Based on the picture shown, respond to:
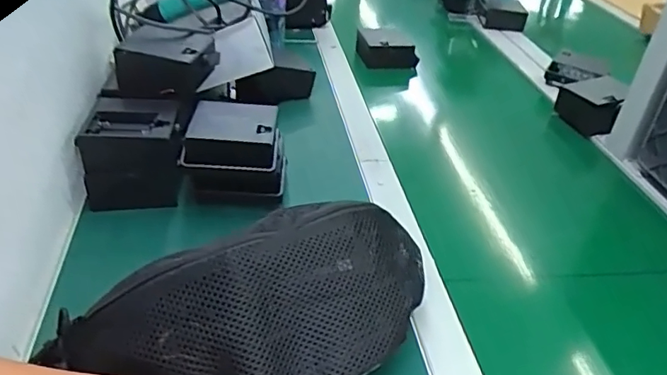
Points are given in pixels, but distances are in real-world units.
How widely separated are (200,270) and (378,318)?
13.3 centimetres

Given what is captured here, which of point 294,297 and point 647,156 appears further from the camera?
point 647,156

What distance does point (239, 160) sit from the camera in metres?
0.525

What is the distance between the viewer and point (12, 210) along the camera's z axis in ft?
1.537

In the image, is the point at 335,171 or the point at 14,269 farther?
the point at 335,171

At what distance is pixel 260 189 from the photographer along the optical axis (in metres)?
0.558

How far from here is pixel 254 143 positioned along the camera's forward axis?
531 mm

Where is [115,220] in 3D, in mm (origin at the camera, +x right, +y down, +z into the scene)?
(-219, 33, 549)

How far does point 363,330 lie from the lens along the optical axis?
0.392m

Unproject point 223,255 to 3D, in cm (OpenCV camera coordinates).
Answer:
(-7.4, 4.5, 36.5)

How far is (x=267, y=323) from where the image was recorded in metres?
0.365

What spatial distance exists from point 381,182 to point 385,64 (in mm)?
320

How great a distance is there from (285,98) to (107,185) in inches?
12.51

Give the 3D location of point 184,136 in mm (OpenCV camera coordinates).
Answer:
(-143, -49, 525)

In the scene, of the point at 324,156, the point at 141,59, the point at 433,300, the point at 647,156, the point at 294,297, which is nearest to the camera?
the point at 294,297

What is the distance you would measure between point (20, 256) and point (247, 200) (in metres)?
0.205

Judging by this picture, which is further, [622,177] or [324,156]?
[324,156]

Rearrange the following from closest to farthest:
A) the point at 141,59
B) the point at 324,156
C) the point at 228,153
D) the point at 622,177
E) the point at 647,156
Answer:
the point at 228,153 → the point at 141,59 → the point at 647,156 → the point at 622,177 → the point at 324,156

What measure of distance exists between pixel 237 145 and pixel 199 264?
19.1cm

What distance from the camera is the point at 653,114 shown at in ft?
2.158

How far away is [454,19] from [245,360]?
101.4 centimetres

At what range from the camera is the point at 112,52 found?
58.7 centimetres

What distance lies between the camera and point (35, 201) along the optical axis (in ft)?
1.578
